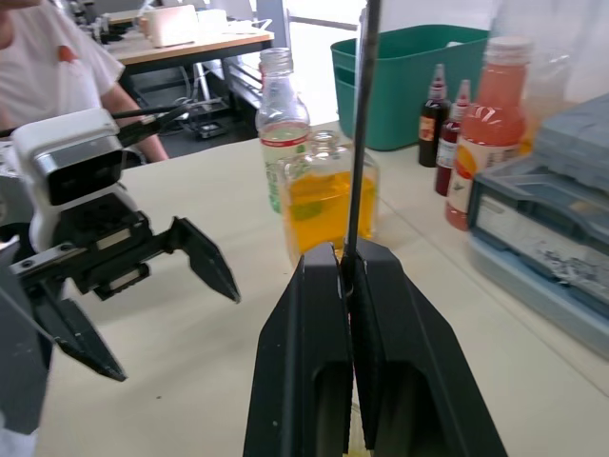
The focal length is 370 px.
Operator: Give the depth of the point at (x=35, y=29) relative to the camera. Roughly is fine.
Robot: 94 cm
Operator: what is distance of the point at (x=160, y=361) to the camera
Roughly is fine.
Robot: 31 cm
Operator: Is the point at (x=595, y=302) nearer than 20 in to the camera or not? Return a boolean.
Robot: true
